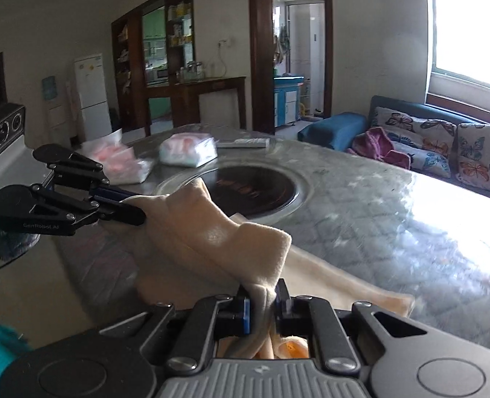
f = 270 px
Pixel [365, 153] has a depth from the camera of 1430 millimeters.
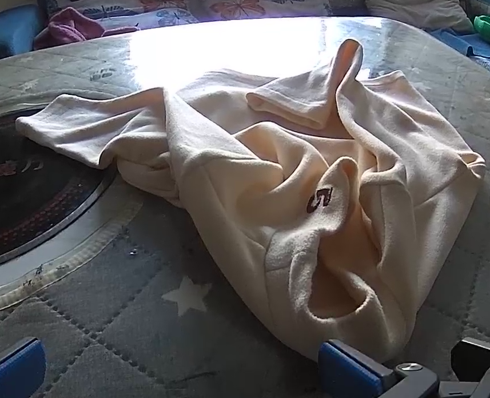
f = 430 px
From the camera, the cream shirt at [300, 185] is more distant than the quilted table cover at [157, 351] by 46 millimeters.
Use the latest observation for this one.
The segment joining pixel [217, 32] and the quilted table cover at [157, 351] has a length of 483 millimeters.
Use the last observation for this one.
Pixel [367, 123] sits 293 millimeters from the camera.
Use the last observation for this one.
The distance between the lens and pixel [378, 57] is 493 millimeters.
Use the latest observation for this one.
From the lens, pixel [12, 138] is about 340 millimeters away.
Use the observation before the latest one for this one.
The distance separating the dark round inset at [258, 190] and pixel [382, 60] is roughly 1823 millimeters.
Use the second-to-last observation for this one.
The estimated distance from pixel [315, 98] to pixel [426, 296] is 4367 millimeters.
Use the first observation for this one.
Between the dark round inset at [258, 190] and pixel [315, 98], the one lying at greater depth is pixel [315, 98].
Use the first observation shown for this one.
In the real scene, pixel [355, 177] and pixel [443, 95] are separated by 2192 millimeters, point to point.
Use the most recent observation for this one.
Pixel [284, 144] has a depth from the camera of 257 millimeters.
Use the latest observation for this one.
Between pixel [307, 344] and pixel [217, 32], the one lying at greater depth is pixel [217, 32].
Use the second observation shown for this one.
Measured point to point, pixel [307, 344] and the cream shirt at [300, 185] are 90 millimeters apart.
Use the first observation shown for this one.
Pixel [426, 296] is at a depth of 254 millimeters.
